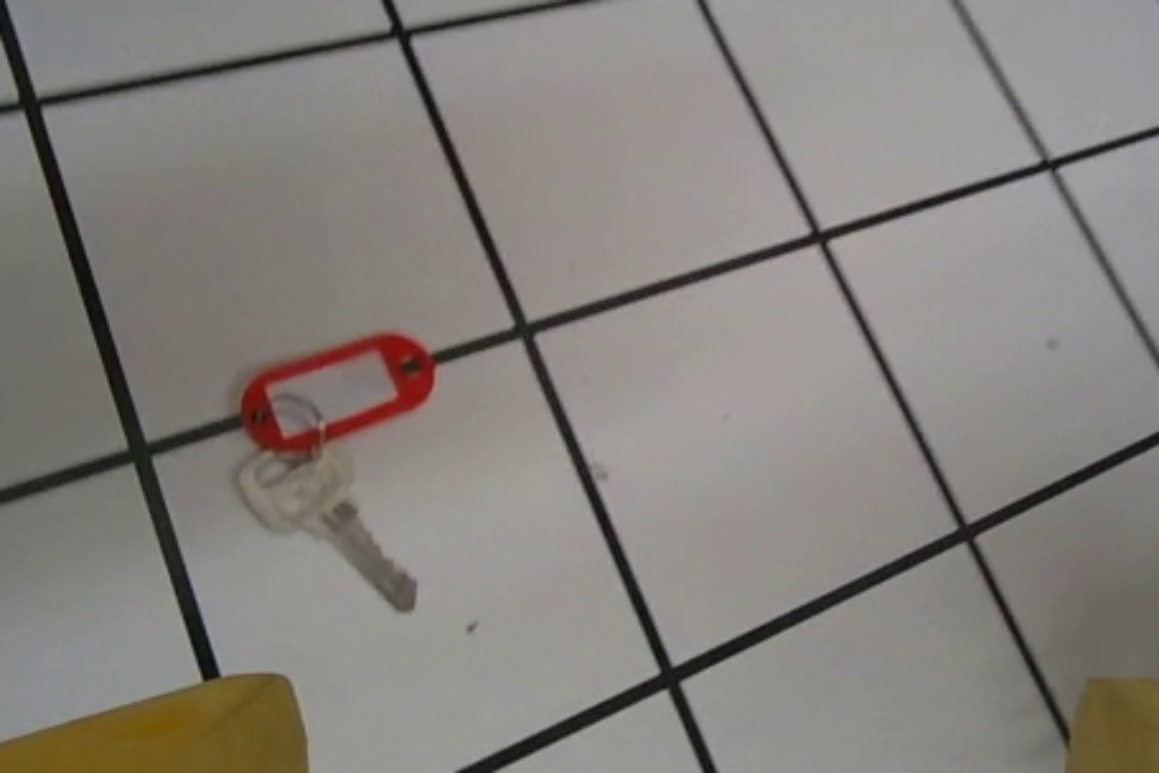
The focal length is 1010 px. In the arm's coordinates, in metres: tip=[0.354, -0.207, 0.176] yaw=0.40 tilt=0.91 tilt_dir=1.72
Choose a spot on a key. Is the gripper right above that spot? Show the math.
Key: at (339, 517)
Going straight down, the gripper lands at: (474, 760)
Error right in the image ≈ -0.038 m
Error up in the image ≈ 0.055 m
Image right, in the arm's axes = (cos(yaw), sin(yaw)) = (cos(0.40), sin(0.40)) = (0.921, 0.389)
Image up, in the arm's axes = (-sin(yaw), cos(yaw)) = (-0.389, 0.921)
Move = error right × image right + error up × image up = -0.038 × (0.921, 0.389) + 0.055 × (-0.389, 0.921) = (-0.056, 0.036) m
New position = tip + move = (0.354, -0.207) + (-0.056, 0.036) = (0.298, -0.171) m
Distance to move = √((-0.056)² + 0.036²) = 0.067 m
Lined up (within 0.02 m)? 0.067 ≥ 0.02, so no
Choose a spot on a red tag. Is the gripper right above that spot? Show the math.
Red tag: at (341, 387)
Going straight down, the gripper lands at: (474, 760)
Error right in the image ≈ -0.041 m
Error up in the image ≈ 0.089 m
Image right, in the arm's axes = (cos(yaw), sin(yaw)) = (cos(0.40), sin(0.40)) = (0.921, 0.389)
Image up, in the arm's axes = (-sin(yaw), cos(yaw)) = (-0.389, 0.921)
Move = error right × image right + error up × image up = -0.041 × (0.921, 0.389) + 0.089 × (-0.389, 0.921) = (-0.072, 0.066) m
New position = tip + move = (0.354, -0.207) + (-0.072, 0.066) = (0.282, -0.141) m
Distance to move = √((-0.072)² + 0.066²) = 0.098 m
Lined up (within 0.02 m)? 0.098 ≥ 0.02, so no
